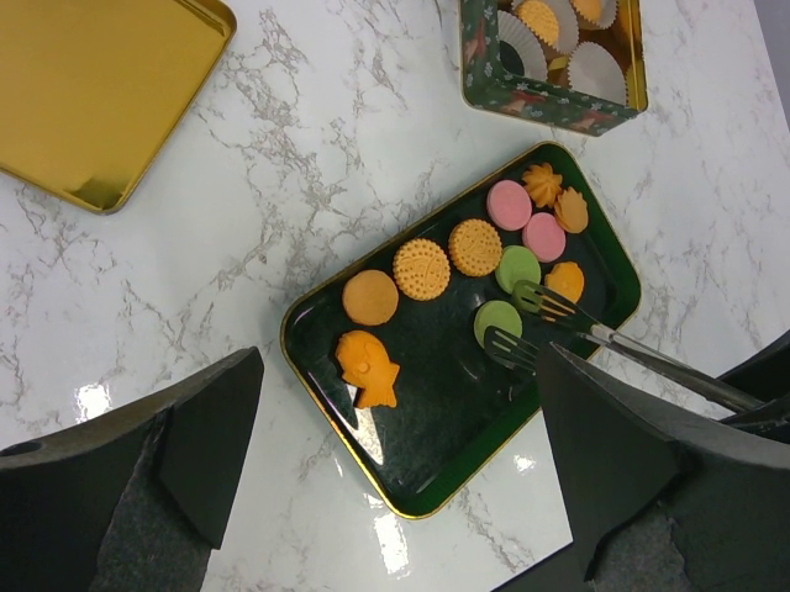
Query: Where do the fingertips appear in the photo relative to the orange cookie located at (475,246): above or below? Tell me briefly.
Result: The fingertips appear below the orange cookie located at (475,246) in the photo.
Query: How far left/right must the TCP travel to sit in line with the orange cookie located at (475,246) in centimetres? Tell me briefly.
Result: About 6.2 cm right, I think.
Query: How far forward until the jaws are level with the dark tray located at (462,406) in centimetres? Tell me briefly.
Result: Close to 9.9 cm.
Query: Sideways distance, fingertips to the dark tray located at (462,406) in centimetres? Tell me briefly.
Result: Should be 5.0 cm right.
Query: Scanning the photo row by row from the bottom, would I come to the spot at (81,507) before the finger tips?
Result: Yes.
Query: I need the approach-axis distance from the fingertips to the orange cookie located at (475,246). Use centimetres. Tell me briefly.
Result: 20.3 cm or so.
